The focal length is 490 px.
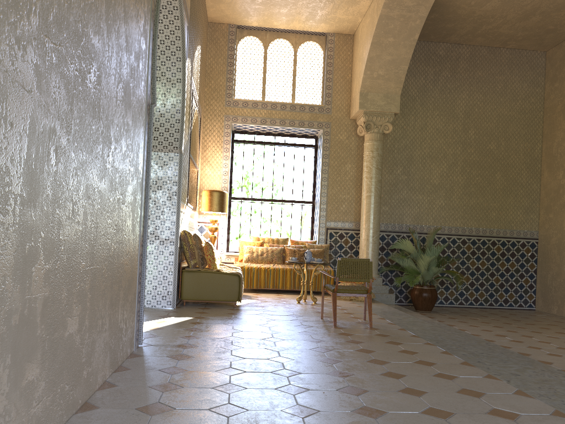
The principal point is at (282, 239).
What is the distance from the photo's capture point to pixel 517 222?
15.7m

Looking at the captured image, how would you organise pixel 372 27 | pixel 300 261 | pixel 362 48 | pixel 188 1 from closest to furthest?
pixel 188 1, pixel 300 261, pixel 372 27, pixel 362 48

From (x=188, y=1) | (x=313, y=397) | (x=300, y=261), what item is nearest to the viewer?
(x=313, y=397)

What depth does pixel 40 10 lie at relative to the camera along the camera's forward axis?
2826 millimetres

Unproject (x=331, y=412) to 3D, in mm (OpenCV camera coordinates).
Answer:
(412, 1458, 4125)

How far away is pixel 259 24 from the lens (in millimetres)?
14743

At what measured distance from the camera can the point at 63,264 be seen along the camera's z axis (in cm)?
341

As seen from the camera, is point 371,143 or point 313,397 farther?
point 371,143

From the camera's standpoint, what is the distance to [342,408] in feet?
13.8

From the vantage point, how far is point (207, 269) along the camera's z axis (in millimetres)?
10290

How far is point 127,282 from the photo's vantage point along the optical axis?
5439 millimetres

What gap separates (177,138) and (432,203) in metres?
8.93

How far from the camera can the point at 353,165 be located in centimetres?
1518

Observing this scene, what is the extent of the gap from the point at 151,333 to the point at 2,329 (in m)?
4.68

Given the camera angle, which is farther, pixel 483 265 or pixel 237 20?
pixel 483 265

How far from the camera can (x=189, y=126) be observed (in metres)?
11.0

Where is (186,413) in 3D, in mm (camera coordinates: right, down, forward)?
(-775, 1403, 3932)

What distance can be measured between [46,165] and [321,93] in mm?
13261

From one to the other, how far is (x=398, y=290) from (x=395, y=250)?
1247 mm

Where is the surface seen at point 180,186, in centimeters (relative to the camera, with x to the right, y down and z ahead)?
(-203, -105, 973)

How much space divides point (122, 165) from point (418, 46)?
13.1 meters

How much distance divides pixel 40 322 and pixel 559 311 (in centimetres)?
1514

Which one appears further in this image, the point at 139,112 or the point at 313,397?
the point at 139,112
